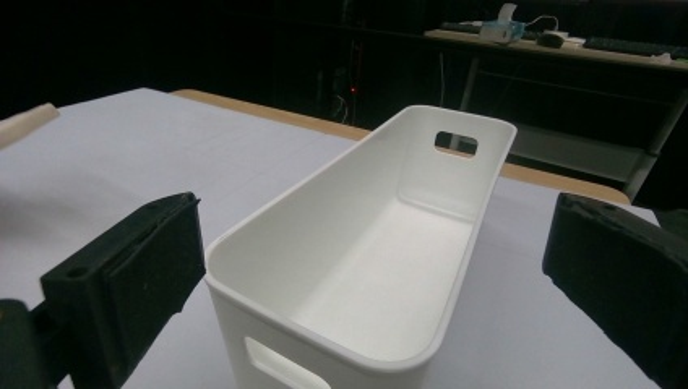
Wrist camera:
- I'm checking: point (620, 294) further than 0.05 meters from the camera? Yes or no?
- Yes
- Estimate how far point (354, 107) lies from point (68, 203) in the physical scene.
- About 1.967 meters
- need distance point (370, 140) to point (153, 365)
- About 0.202 meters
- What distance is point (354, 107) from the camera at?
- About 2.186 meters
- What's the camera's distance to point (370, 140)?
- About 0.266 meters
- Compare point (523, 106) with point (68, 203): which one is closer to the camera?
- Point (68, 203)
- How far off is point (409, 302) from whoever took this picture?
- About 0.251 meters
- Distance, point (409, 302) to point (620, 294)?
- About 0.189 meters
